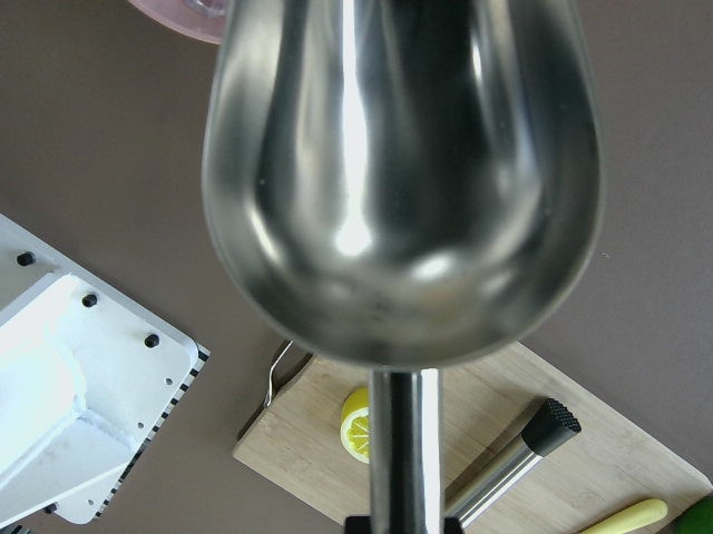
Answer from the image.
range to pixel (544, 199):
12.3 cm
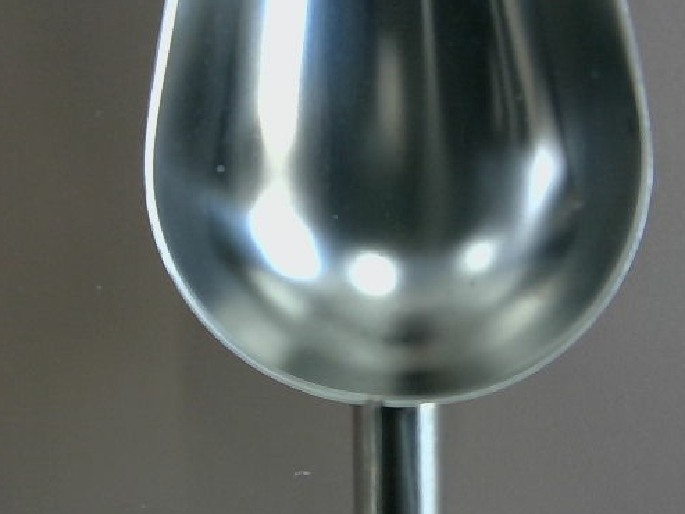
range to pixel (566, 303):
13.5 cm
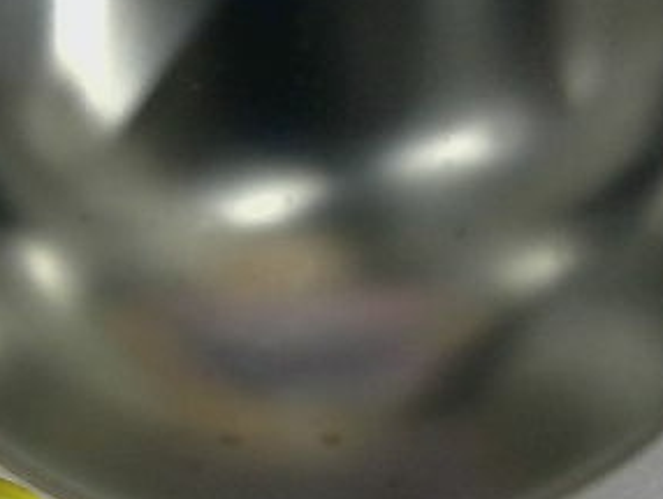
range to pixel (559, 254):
11.2 cm
